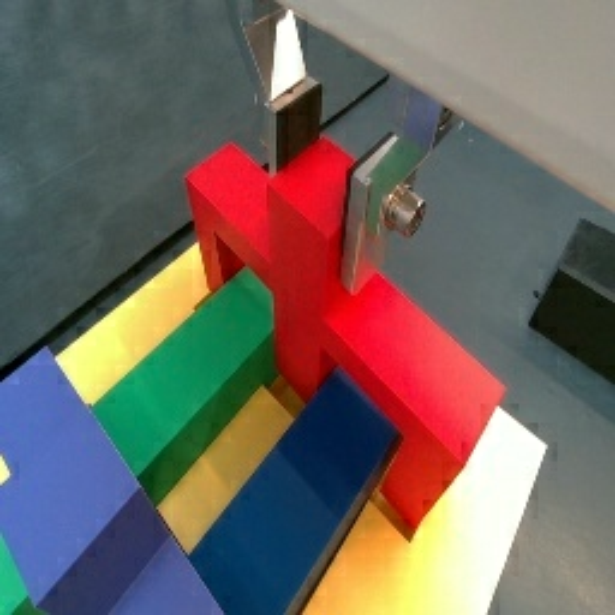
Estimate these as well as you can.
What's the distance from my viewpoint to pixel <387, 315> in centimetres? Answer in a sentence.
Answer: It's roughly 15 cm from the lens.
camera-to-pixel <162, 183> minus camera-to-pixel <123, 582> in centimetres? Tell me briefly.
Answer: Close to 22 cm.
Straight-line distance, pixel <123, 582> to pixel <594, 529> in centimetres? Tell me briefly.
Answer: 26 cm or so.
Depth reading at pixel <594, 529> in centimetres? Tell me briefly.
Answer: Maybe 23 cm.
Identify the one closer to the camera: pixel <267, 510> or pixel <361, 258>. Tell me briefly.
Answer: Pixel <361, 258>.
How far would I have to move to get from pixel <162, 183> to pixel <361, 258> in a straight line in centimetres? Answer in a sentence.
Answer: It comes to 27 cm.
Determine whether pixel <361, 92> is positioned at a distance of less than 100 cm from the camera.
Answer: yes
